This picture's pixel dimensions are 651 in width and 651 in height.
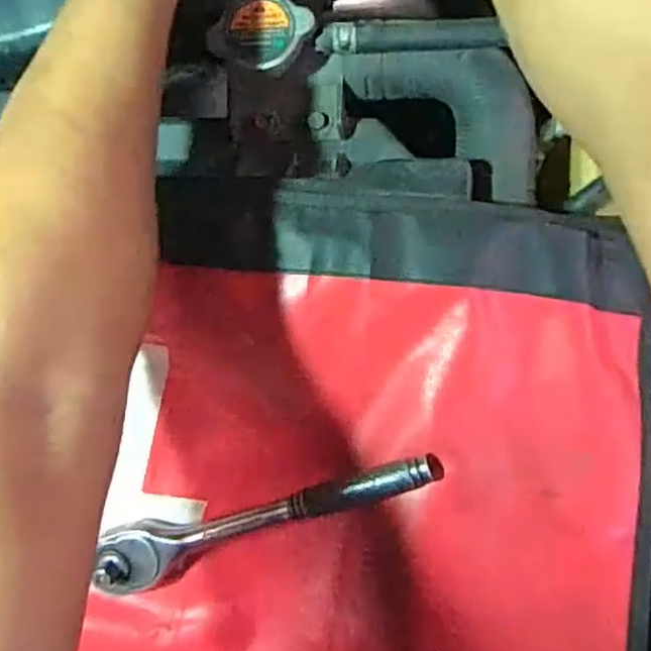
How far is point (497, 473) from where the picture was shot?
0.37 meters

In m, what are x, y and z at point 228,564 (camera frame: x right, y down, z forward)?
(-0.056, 0.136, 0.413)

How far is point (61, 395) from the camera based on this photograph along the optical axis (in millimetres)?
257

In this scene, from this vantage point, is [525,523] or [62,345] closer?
[62,345]

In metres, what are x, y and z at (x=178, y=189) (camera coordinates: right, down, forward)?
(-0.083, -0.077, 0.391)

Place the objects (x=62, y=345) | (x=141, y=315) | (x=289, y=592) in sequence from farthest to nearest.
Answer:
1. (x=289, y=592)
2. (x=141, y=315)
3. (x=62, y=345)

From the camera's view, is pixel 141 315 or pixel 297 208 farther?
pixel 297 208

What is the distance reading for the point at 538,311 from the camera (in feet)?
1.19

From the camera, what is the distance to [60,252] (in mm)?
264

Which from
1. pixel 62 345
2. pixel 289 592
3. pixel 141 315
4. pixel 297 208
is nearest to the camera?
pixel 62 345

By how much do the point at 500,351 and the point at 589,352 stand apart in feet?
0.15

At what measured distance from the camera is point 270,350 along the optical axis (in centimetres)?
37.8

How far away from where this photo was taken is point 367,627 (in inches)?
15.27

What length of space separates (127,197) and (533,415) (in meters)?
0.23

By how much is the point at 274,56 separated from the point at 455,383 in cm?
19.7

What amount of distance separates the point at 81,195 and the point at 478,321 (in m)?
0.20

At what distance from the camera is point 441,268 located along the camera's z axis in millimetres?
358

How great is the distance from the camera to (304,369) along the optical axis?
1.243 ft

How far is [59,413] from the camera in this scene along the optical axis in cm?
25.5

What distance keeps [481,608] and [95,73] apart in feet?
1.04

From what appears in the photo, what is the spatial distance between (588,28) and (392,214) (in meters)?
0.15

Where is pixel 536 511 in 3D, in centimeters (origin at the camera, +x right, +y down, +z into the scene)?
(10.9, 9.5, 37.3)

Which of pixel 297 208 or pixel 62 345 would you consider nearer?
pixel 62 345
